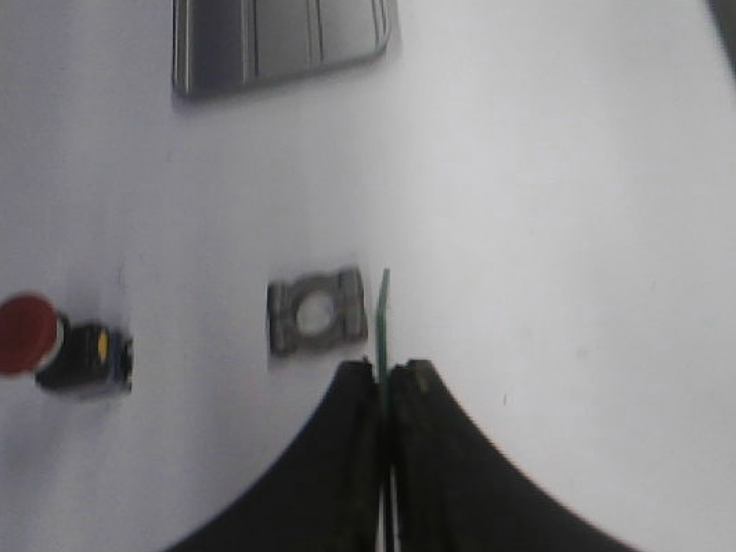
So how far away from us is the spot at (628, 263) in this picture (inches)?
13.6 in
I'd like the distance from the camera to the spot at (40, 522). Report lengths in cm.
37.2 cm
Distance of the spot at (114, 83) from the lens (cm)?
47.3 cm
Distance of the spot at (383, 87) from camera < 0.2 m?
nope
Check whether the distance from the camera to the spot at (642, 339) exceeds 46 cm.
nope
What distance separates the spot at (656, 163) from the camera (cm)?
36.0 cm
